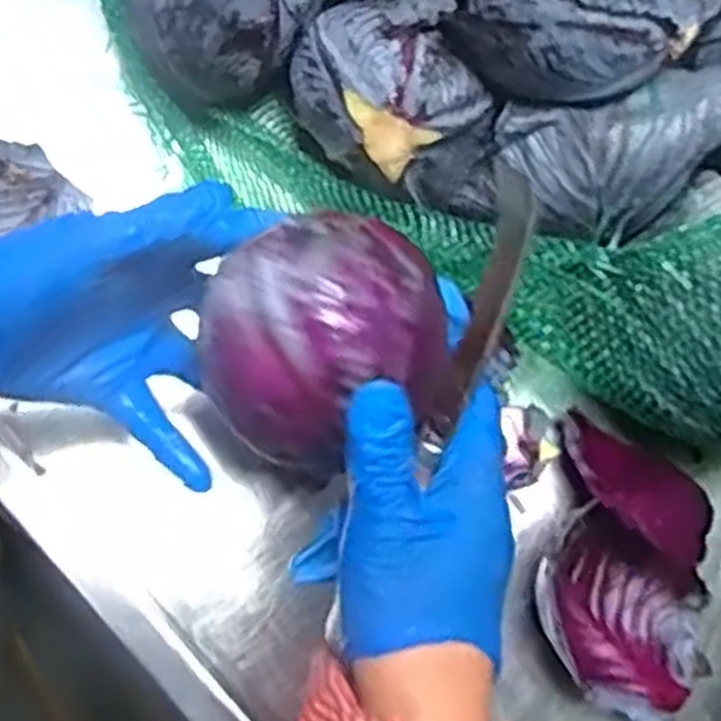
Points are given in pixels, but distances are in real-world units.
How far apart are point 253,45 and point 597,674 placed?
14.97 inches

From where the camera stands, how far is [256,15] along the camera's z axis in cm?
45.1

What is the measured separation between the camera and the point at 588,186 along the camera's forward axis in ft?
1.571

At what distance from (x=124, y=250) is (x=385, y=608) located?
0.498 feet

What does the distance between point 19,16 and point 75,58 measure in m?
0.048

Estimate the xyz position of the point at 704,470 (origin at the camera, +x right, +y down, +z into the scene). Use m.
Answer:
(0.191, 0.055, 0.573)

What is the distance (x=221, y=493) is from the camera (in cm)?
54.6

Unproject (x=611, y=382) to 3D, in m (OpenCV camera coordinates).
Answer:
(0.127, 0.006, 0.504)

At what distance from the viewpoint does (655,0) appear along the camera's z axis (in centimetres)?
43.0

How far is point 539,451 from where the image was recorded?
1.742 feet

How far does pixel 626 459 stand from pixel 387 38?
269 mm

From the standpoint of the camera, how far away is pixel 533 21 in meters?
0.423

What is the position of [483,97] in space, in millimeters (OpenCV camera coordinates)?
(66, -145, 477)

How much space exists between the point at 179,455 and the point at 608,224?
0.258 metres

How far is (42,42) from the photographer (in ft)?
1.745

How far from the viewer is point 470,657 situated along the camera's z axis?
33.2cm

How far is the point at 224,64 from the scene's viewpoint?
18.57 inches
